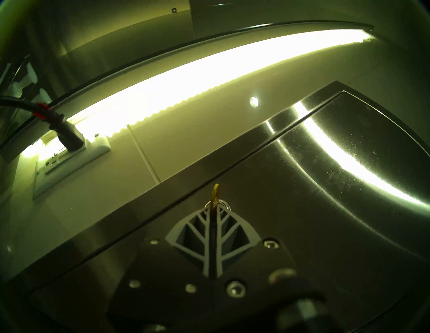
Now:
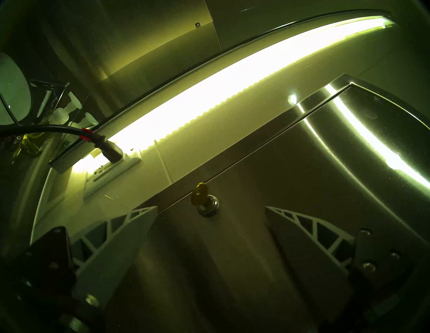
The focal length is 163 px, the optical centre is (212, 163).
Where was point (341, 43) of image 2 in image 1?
[324, 52]
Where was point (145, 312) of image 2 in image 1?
out of view
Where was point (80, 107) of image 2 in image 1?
[35, 82]
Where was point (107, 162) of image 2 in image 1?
[64, 150]
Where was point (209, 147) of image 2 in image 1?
[203, 139]
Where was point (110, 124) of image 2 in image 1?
[71, 101]
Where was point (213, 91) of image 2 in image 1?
[198, 77]
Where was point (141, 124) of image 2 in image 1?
[108, 104]
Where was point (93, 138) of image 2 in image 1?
[49, 117]
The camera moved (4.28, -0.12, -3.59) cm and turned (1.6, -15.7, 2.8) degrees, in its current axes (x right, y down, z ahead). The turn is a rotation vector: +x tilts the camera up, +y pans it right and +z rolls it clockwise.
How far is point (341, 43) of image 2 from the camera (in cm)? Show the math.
In image 1: (324, 52)
Lens distortion: too large to triangulate
Depth ≈ 29.1 cm
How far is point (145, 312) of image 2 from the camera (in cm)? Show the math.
In image 1: out of view, so can't triangulate
Depth ≈ 11.1 cm
